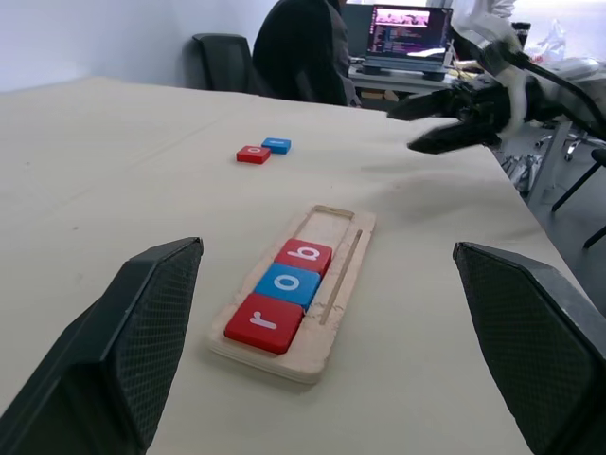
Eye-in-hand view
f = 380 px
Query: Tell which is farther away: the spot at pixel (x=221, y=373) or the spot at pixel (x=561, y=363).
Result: The spot at pixel (x=221, y=373).
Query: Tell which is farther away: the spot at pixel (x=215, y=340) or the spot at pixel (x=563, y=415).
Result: The spot at pixel (x=215, y=340).
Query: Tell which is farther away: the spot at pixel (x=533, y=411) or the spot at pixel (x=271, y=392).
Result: The spot at pixel (x=271, y=392).
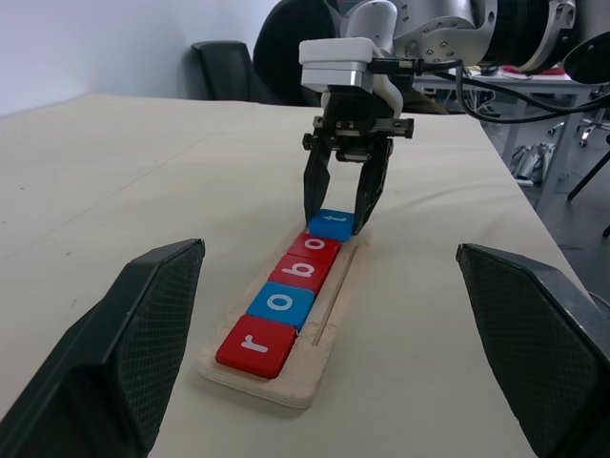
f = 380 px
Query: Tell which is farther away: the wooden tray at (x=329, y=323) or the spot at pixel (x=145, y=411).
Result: The wooden tray at (x=329, y=323).
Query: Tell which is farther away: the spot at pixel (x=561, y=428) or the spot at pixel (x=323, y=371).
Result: The spot at pixel (x=323, y=371).
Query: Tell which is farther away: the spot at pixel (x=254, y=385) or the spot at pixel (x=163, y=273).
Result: The spot at pixel (x=254, y=385).
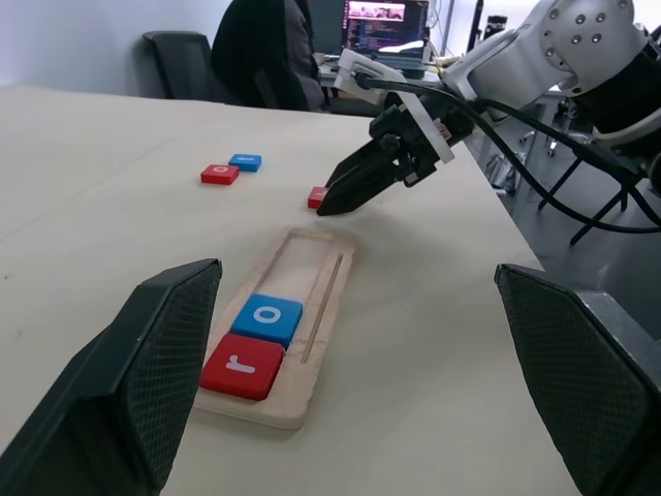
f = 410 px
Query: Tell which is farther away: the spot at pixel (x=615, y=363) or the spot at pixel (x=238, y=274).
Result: The spot at pixel (x=238, y=274).
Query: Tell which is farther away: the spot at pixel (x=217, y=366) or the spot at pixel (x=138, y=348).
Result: The spot at pixel (x=217, y=366).
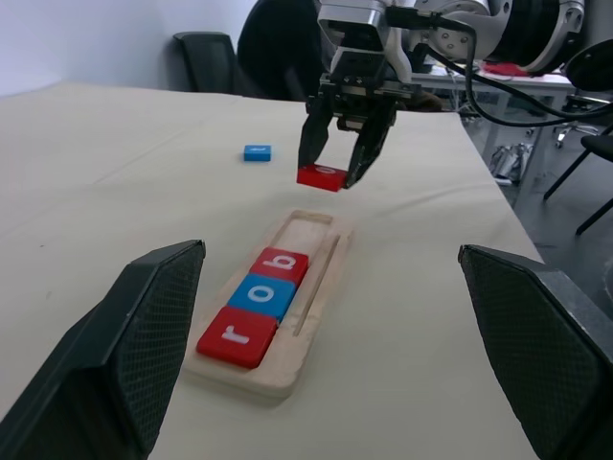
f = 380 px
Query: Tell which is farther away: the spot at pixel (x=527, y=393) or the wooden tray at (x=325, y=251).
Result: The wooden tray at (x=325, y=251).
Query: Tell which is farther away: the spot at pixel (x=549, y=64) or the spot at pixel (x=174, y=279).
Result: The spot at pixel (x=549, y=64).
